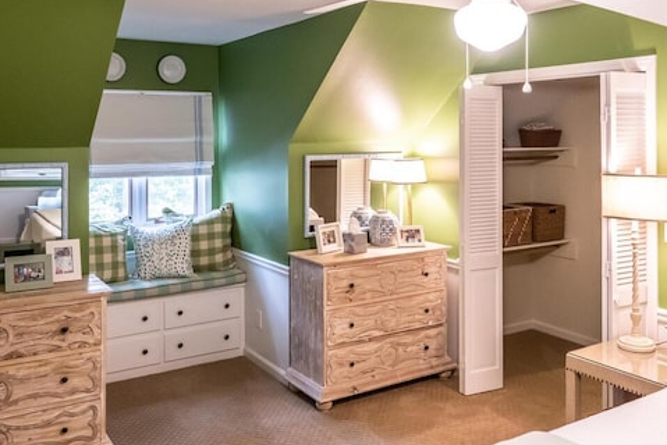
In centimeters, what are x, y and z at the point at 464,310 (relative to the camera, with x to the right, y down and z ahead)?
(81, 54, 424)

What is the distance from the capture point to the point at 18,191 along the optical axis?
3.60m

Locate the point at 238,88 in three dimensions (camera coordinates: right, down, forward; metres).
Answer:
(-0.69, -0.98, 5.06)

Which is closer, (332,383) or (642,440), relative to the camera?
(642,440)

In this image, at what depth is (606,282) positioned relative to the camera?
351 centimetres

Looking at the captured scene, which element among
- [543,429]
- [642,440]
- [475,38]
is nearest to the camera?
[475,38]

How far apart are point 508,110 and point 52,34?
3.57m

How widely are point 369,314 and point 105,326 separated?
63.0 inches

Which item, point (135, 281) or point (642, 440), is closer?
point (642, 440)

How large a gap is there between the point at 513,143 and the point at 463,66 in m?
1.22

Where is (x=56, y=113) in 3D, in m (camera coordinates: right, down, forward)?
(-1.41, -0.55, 3.50)

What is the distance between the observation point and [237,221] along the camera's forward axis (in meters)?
5.20

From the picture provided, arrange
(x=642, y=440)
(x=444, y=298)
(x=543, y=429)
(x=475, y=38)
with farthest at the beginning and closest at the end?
(x=444, y=298) > (x=543, y=429) > (x=642, y=440) > (x=475, y=38)

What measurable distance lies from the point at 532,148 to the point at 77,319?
3.42m

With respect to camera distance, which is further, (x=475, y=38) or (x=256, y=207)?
(x=256, y=207)

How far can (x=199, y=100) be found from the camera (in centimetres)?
526

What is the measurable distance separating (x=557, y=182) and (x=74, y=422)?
152 inches

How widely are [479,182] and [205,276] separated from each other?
2063 millimetres

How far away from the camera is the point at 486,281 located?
433 centimetres

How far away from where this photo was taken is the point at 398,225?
4.64 meters

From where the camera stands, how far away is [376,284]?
4.26 meters

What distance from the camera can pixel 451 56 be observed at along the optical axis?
438 cm

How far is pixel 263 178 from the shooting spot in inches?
189
